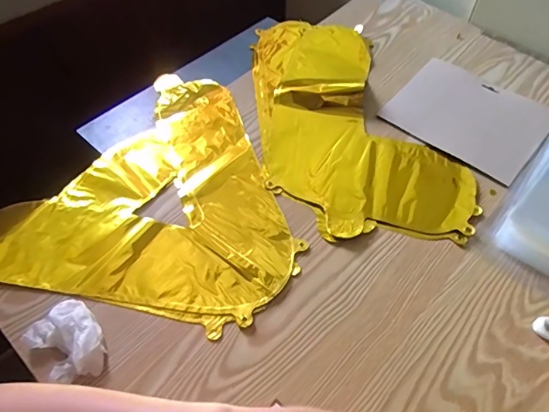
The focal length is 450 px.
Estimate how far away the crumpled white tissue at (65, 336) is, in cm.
42.0
